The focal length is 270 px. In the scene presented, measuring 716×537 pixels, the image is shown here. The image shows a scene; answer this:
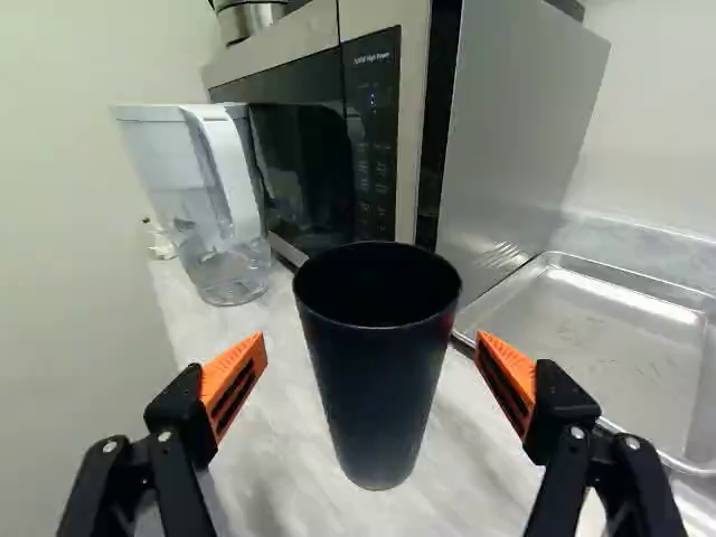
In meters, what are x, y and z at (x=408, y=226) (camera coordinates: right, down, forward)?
(0.033, -0.043, 0.216)

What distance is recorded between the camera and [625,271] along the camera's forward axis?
415 mm

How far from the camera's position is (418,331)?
0.112 metres

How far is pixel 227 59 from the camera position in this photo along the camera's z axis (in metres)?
0.365

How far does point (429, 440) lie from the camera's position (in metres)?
0.231

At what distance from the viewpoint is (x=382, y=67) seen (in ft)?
0.597

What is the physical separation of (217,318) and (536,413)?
0.398 meters

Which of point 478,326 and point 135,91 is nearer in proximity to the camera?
point 478,326

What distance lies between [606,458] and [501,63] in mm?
252

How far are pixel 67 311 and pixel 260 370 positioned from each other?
72.1cm

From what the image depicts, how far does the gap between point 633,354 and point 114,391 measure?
1.103m

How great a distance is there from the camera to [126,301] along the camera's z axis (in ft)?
2.117

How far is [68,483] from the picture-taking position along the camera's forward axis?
72.5 centimetres

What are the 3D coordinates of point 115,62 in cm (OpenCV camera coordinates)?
(-46.9, -40.7, 47.6)

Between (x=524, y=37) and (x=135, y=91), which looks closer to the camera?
(x=524, y=37)

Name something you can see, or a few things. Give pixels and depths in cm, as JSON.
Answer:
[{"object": "metal tray", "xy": [638, 348], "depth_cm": 30.8}, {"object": "counter", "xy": [270, 471], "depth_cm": 21.4}, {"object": "pitcher", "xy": [231, 251], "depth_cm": 36.8}, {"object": "microwave", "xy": [309, 168], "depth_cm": 30.9}, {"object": "dark cup", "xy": [374, 369], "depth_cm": 12.1}]

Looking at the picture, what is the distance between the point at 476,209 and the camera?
262 millimetres

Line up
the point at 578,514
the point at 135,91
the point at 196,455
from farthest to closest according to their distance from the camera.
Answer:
the point at 135,91, the point at 196,455, the point at 578,514
